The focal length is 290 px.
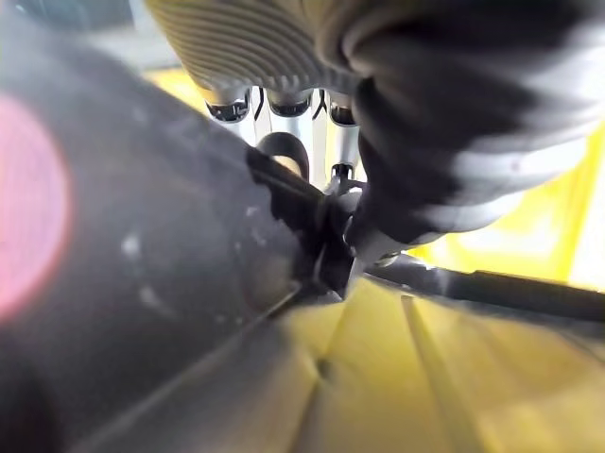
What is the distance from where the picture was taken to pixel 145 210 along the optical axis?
0.096 metres

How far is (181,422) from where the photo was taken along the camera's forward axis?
0.082 m

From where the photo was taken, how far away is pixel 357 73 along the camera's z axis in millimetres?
76

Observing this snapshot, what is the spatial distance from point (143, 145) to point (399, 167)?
0.068 metres

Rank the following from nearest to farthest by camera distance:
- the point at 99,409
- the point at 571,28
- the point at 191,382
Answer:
1. the point at 571,28
2. the point at 99,409
3. the point at 191,382

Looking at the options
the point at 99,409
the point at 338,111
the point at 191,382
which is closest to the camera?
the point at 99,409

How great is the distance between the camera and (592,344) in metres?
0.135

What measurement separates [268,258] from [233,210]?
0.025m

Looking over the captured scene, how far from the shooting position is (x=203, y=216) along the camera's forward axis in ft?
0.282

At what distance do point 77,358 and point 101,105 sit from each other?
6.0 centimetres

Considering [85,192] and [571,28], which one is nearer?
[571,28]

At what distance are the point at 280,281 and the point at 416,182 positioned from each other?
0.068 m

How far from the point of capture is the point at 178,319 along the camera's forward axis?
10.6cm

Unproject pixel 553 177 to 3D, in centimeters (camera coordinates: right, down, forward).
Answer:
(5.7, -1.5, 6.9)

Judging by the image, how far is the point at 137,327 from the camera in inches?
3.63

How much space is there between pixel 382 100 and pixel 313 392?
83 mm

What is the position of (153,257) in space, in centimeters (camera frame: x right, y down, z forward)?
(-5.2, 0.5, 10.0)

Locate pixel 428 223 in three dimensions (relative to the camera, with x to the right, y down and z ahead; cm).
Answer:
(3.4, -0.6, 8.4)

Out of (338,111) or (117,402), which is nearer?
(117,402)

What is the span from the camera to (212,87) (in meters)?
0.096

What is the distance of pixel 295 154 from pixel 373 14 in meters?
0.103

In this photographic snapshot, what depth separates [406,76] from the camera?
58 millimetres

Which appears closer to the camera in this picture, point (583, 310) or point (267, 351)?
point (267, 351)
